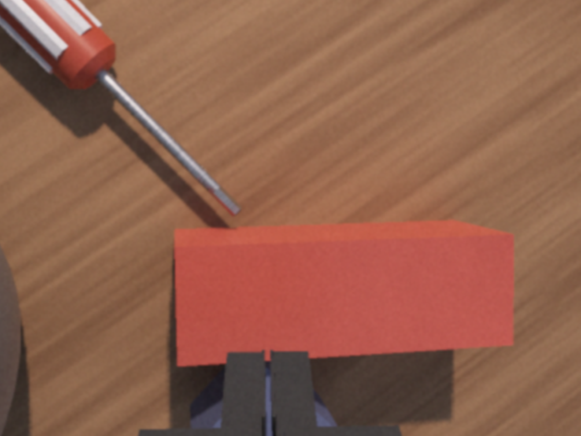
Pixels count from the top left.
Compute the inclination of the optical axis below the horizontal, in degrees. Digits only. 78
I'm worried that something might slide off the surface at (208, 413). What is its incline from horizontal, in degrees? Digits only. 90
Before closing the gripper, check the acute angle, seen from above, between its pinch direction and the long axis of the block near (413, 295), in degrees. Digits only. 0
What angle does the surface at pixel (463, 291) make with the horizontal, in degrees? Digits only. 0
